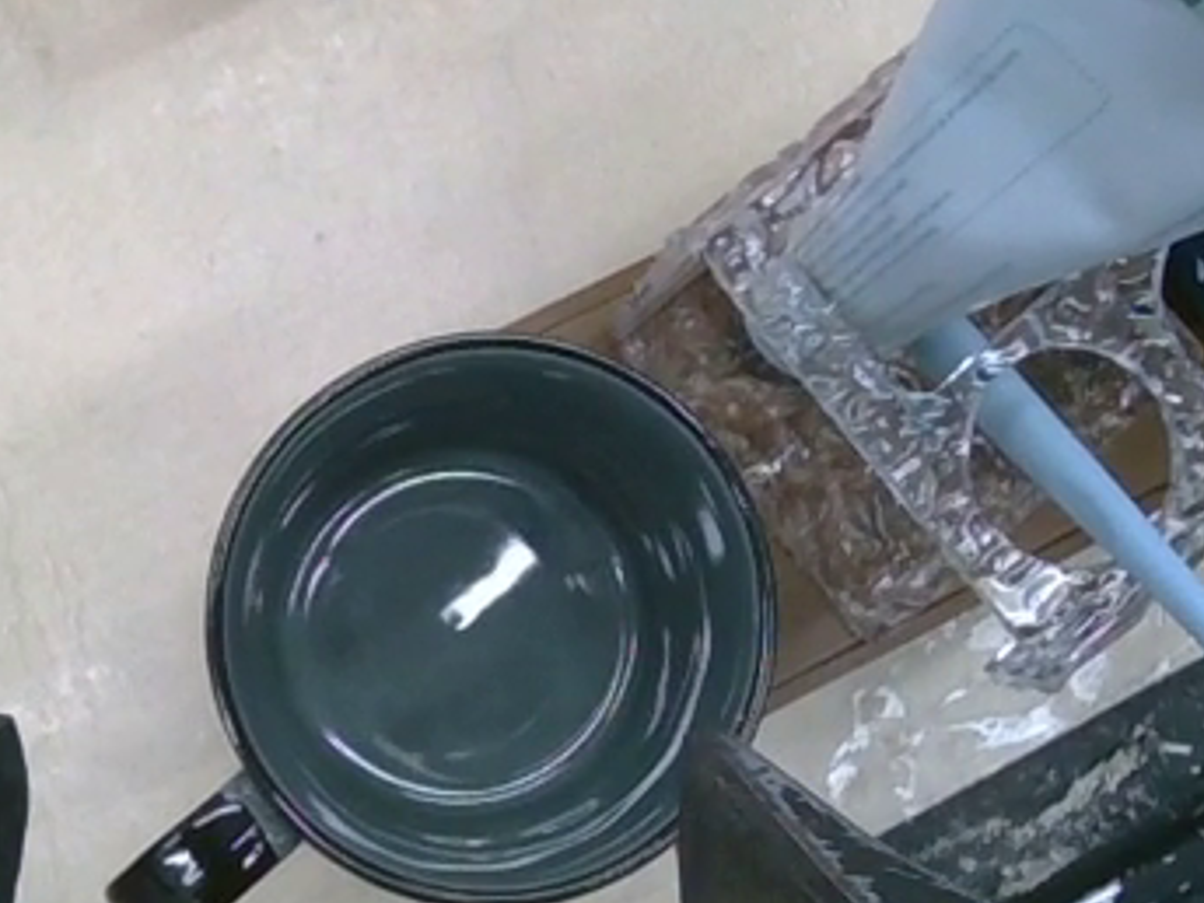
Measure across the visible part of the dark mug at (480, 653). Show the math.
Real size ≈ 9.0 cm
Edge pixels: (406, 892), (574, 351)
Apparent size = √((574 − 406)² + (892 − 351)²) = 566 px
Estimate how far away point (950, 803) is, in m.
0.356
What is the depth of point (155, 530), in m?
0.351
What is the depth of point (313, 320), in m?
0.357
